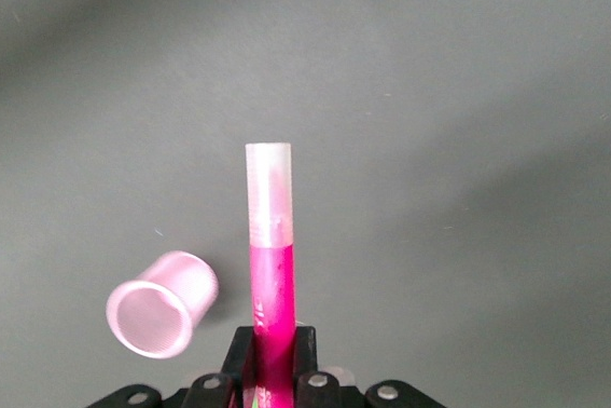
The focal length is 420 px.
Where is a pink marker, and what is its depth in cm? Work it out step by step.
Location: (273, 273)
Opposite edges: (252, 305), (294, 303)
Size in the image = √((294 - 252)² + (305 - 303)²) = 42 px
Actual size ≈ 1.5 cm
Depth = focal length × actual size / size in the image = 420 × 1.5 / 42 = 15.0 cm
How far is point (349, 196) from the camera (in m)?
0.476
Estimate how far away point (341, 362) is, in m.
0.538
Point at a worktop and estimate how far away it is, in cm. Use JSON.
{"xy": [472, 110], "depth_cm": 43.3}
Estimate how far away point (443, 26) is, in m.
0.416
